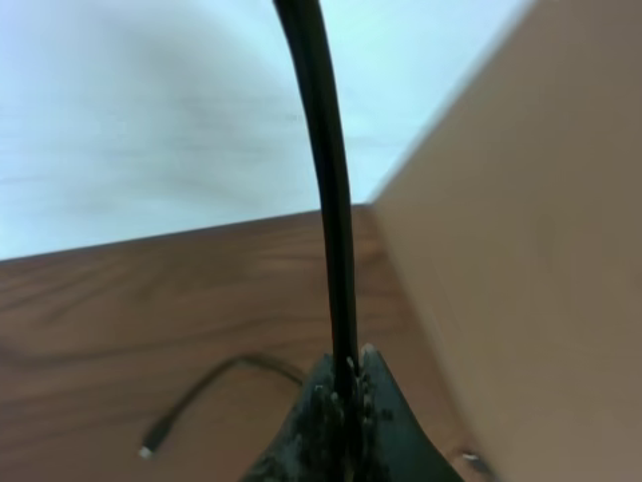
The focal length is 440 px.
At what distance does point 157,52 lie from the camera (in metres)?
0.253

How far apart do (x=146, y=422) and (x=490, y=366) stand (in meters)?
0.320

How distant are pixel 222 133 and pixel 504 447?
15.97 inches

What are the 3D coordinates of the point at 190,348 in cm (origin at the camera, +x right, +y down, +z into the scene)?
(-11.6, 9.6, 39.3)

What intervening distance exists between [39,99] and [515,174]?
0.345 metres

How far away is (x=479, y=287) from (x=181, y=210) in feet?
0.966

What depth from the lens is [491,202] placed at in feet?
1.278

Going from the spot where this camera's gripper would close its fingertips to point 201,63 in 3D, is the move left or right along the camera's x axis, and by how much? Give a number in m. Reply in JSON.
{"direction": "left", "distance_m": 0.078}

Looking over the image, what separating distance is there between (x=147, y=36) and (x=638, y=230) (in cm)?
33.5

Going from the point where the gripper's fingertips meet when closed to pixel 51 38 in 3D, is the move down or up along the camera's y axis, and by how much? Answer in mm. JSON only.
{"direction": "up", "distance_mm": 137}

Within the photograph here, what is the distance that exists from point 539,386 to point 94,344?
390mm

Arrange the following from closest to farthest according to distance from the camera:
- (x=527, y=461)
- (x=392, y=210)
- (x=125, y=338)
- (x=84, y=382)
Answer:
(x=84, y=382)
(x=125, y=338)
(x=527, y=461)
(x=392, y=210)

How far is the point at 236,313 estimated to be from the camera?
42.3 centimetres

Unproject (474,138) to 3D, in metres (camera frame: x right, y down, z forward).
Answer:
(0.142, -0.094, 0.393)

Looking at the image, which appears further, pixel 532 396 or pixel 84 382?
pixel 532 396

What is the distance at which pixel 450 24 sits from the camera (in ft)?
1.065

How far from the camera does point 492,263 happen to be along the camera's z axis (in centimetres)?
40.3

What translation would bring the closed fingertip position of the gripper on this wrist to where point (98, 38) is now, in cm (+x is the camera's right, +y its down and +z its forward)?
(-12.2, -14.2, 13.8)

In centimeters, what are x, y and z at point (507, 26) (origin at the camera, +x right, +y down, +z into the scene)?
(15.0, -17.2, 33.9)

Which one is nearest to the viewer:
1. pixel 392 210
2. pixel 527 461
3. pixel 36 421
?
pixel 36 421

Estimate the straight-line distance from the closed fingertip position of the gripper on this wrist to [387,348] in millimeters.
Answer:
380

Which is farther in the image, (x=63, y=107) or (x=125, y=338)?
(x=125, y=338)

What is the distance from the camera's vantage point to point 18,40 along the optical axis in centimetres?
21.8

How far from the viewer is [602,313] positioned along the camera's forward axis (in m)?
0.320

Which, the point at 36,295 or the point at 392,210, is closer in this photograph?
the point at 36,295

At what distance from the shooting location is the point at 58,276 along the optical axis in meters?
0.382

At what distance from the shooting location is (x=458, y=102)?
0.400m
